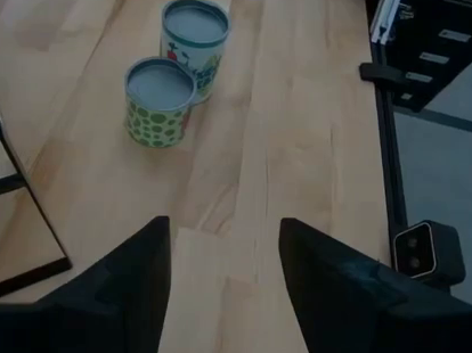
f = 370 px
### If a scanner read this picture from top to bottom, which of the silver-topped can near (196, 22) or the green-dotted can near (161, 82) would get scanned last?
the green-dotted can

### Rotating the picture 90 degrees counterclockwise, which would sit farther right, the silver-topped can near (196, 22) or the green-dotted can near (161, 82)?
the green-dotted can

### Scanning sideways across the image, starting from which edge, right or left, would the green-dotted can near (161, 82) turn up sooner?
left

